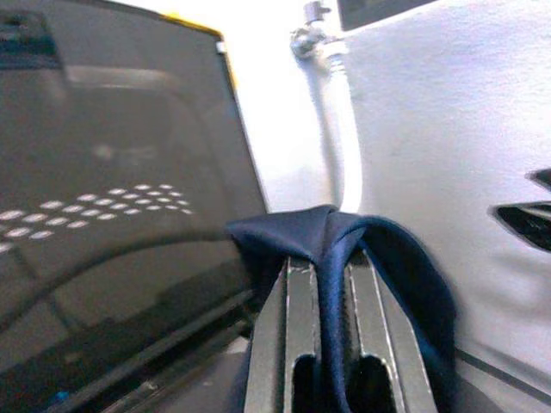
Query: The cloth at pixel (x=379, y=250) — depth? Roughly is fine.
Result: About 10 centimetres
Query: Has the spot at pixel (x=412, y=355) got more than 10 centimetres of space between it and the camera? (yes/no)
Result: No
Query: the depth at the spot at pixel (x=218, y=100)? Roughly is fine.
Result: About 32 centimetres
